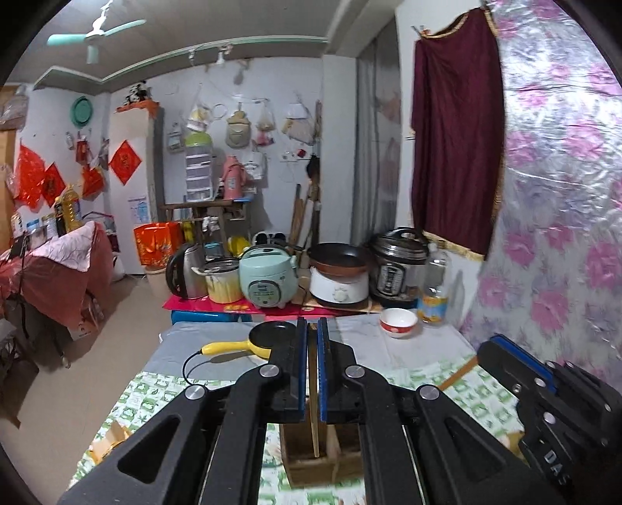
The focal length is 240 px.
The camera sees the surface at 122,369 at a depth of 3.1 feet.
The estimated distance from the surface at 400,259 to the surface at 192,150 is 5.9 feet.
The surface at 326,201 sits 7.2 feet from the camera.
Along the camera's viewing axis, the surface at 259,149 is 6.8 feet out.
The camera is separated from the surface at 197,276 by 2.9 feet.
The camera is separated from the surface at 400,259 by 2.8 feet.
